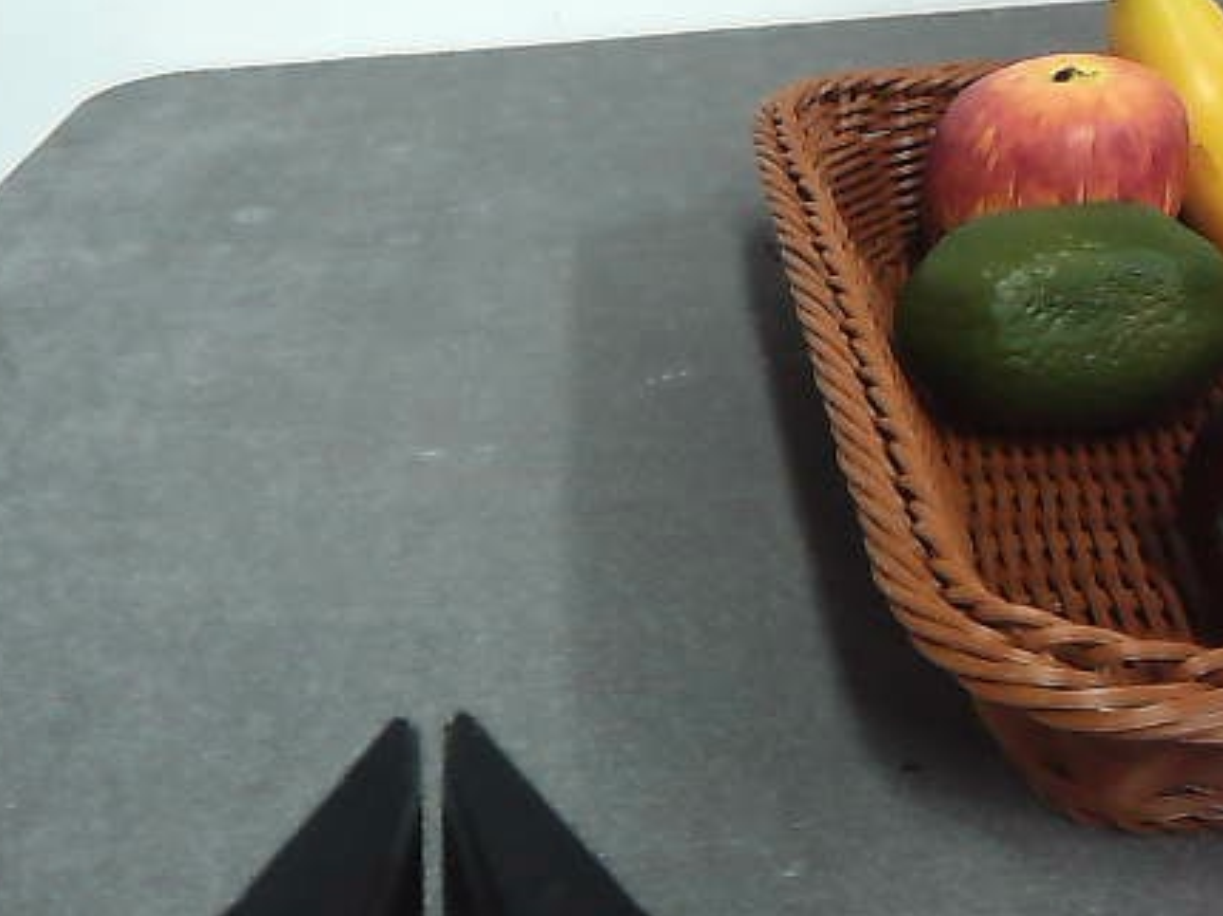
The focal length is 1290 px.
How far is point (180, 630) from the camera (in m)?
0.353
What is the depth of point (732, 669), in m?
0.314
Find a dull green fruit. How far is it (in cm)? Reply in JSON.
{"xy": [1073, 311], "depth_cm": 32.9}
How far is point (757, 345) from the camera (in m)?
0.448
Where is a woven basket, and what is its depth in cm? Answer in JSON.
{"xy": [1011, 655], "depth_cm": 22.4}
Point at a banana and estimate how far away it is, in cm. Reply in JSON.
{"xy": [1210, 103], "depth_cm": 37.0}
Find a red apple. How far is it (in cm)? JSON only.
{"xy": [1056, 132], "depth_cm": 37.0}
